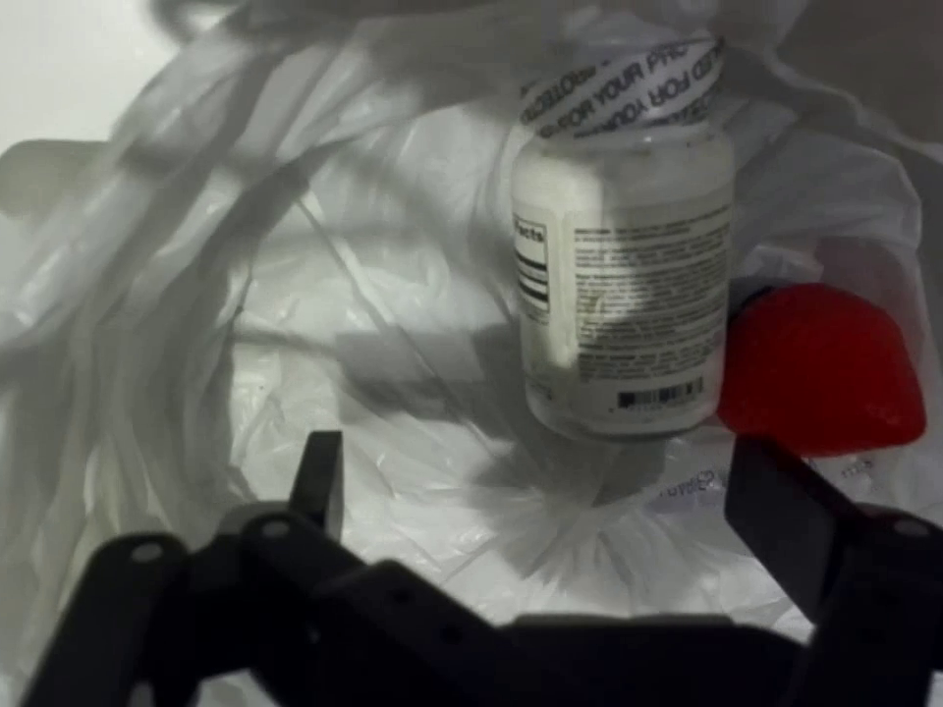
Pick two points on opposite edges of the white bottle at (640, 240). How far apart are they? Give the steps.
Actual size: about 4.1 cm
Opposite edges: (516, 248), (729, 235)
Size in the image = sqrt((729 - 516)^2 + (248 - 235)^2) = 213 px
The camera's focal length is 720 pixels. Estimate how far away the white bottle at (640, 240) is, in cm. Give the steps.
Distance = focal length * actual size / size in the image = 720 * 4.1 / 213 = 13.9 cm
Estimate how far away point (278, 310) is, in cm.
19.3
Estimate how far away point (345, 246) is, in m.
0.183
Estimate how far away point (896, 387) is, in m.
0.157
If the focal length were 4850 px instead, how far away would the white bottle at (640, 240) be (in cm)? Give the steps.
Distance = focal length * actual size / size in the image = 4850 * 4.1 / 213 = 93.4 cm
